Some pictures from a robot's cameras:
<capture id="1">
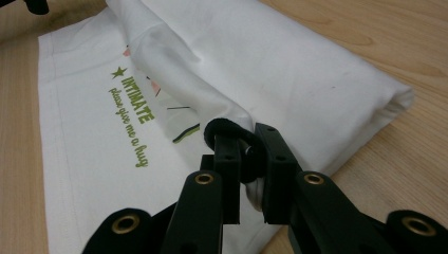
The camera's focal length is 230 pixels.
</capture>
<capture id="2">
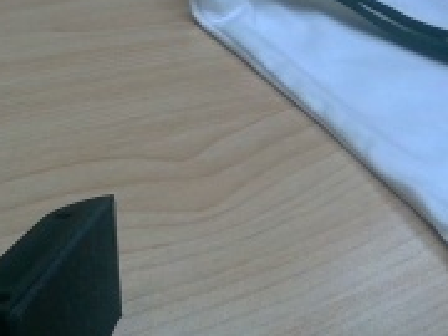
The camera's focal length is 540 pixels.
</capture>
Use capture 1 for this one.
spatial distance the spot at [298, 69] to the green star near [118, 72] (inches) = 7
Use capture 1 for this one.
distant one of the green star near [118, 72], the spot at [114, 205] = green star near [118, 72]
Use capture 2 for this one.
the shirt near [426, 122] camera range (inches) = 8
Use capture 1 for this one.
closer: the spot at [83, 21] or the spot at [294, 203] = spot at [294, 203]
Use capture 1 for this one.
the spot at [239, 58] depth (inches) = 7
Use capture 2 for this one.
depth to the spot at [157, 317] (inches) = 6
